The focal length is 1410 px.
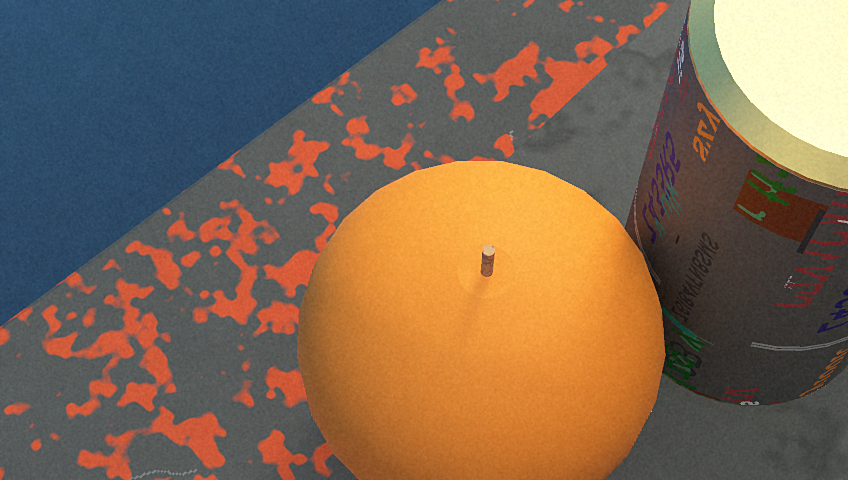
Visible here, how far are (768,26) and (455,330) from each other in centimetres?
8.5

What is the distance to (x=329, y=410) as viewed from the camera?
0.991 feet

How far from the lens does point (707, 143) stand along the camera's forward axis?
26.8cm

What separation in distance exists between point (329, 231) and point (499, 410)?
0.362ft

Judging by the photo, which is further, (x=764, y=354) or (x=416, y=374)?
(x=764, y=354)

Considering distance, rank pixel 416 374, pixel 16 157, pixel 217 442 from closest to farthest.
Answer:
pixel 416 374
pixel 217 442
pixel 16 157

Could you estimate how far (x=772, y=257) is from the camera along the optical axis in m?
0.280

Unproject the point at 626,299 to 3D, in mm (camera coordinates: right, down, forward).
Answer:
(43, 13, 297)

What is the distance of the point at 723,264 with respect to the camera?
0.293 meters

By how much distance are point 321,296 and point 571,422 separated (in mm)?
60

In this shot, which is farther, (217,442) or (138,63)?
(138,63)

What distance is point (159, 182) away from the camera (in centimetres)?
104.0

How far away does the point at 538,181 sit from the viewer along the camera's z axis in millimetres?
308

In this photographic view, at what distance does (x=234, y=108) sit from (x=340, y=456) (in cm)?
75.2

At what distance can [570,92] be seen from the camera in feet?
1.309

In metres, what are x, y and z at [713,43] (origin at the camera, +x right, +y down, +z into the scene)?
(0.053, -0.036, 0.260)

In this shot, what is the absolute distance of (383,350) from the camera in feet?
0.946

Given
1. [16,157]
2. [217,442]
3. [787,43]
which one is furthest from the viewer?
[16,157]

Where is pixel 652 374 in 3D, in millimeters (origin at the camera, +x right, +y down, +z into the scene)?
(49, 29, 303)

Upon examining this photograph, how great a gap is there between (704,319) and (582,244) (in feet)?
0.132

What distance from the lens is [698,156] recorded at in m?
0.274

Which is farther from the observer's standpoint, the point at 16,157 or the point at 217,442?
the point at 16,157

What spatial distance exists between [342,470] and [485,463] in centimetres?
7.1
